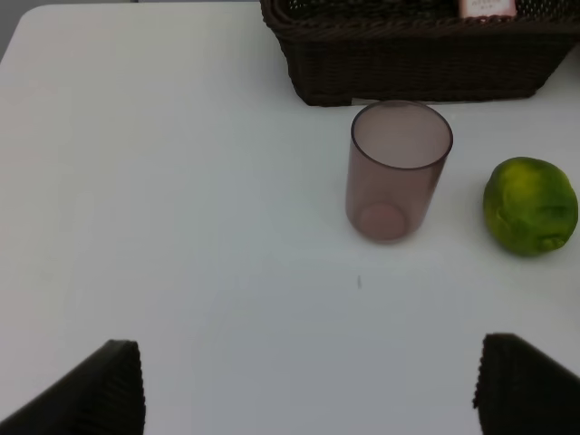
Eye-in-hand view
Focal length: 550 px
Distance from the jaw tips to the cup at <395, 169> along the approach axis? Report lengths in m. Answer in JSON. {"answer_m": 0.237}
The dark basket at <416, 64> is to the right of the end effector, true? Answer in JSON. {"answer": true}
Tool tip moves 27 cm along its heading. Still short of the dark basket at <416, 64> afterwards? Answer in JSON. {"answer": true}
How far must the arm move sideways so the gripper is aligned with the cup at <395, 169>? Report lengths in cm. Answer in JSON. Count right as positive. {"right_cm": 6.3}
